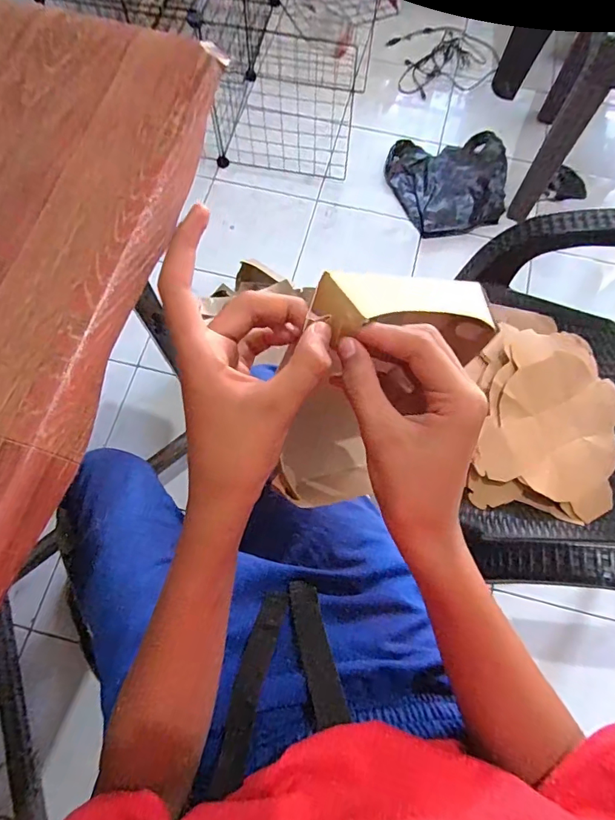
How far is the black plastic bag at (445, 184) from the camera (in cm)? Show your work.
Opposite edges: (384, 176), (506, 176)
Physical size ≈ 34.7 cm
Size in the image = 506 - 384 = 122 px
Focal length ≈ 460 px
Distance = focal length × physical size / size in the image = 460 × 34.7 / 122 = 130.8 cm
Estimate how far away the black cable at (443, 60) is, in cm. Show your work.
Opposite edges: (399, 76), (498, 58)
Physical size ≈ 32.1 cm
Size in the image = √((498 - 399)² + (76 - 58)²) = 101 px
Distance = focal length × physical size / size in the image = 460 × 32.1 / 101 = 146.2 cm
